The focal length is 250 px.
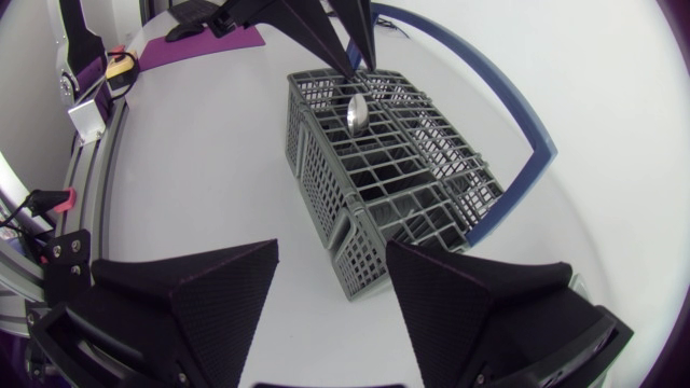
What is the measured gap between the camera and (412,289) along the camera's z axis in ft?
0.279

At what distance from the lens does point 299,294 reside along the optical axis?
0.223m

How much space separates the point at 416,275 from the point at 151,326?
0.085 metres

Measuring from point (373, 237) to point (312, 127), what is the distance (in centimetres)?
10.4

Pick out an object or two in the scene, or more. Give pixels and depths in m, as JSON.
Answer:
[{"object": "spoon", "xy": [358, 111], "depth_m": 0.190}]

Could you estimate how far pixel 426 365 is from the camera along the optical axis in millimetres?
68

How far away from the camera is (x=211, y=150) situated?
30.8 cm

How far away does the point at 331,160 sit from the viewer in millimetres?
179

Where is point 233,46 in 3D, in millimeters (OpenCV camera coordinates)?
(-252, -334, 504)

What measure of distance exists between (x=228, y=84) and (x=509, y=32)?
73.1 centimetres

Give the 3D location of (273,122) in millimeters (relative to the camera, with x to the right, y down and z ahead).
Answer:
(-95, -92, 362)

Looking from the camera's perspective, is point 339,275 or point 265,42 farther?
point 265,42

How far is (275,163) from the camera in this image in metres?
0.315

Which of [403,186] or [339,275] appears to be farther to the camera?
[339,275]

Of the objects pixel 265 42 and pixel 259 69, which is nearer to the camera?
pixel 259 69

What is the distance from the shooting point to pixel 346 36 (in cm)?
66.3

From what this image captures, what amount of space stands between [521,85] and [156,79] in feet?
2.970

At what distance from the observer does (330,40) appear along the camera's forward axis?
0.452ft
